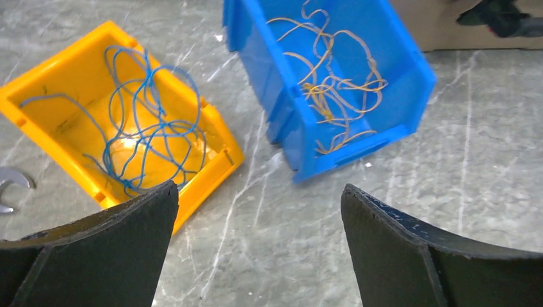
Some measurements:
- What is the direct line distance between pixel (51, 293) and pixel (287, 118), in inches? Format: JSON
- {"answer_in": 8.7}
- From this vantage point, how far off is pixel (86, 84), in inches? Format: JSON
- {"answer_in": 10.9}
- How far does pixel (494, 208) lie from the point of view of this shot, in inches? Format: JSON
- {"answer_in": 14.7}
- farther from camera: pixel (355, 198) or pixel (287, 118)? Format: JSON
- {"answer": "pixel (287, 118)"}
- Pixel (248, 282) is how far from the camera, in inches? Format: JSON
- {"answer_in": 11.3}
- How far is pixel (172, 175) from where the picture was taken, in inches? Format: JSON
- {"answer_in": 11.8}
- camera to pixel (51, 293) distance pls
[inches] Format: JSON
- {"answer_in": 2.5}
